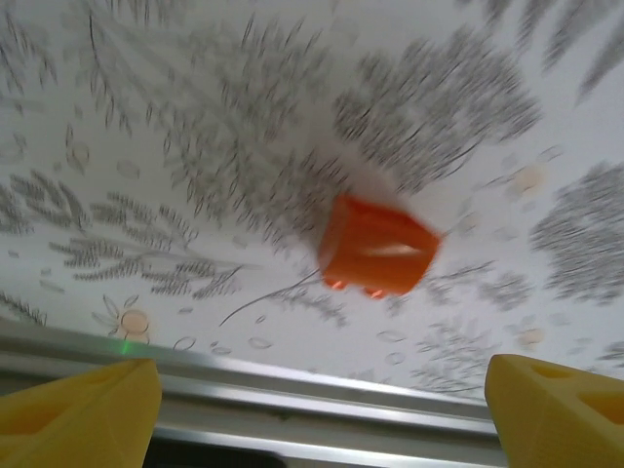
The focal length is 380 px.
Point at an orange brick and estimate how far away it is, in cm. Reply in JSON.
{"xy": [377, 258], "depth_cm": 12.9}
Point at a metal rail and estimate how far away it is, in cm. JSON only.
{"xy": [244, 384], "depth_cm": 16.8}
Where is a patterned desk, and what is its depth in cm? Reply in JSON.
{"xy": [195, 145], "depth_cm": 13.5}
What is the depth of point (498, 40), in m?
0.13
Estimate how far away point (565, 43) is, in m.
0.14
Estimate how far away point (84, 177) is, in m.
0.14
